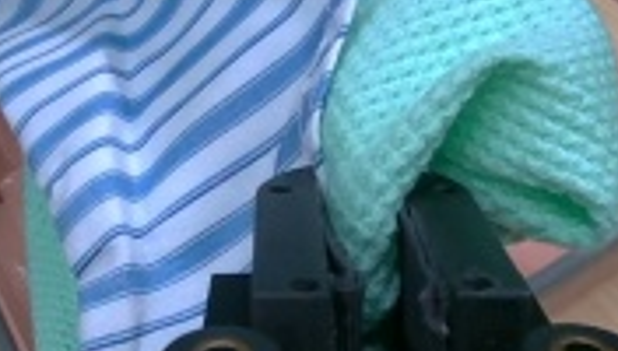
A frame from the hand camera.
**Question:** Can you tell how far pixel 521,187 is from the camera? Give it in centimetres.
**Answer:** 10.0

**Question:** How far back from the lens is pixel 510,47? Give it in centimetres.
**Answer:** 9.1

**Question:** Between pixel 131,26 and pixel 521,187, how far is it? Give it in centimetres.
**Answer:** 7.5

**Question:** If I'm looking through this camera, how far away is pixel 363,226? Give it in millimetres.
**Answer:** 93

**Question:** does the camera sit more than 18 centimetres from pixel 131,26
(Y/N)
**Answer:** N

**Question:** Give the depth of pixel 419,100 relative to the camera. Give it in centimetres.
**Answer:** 9.1

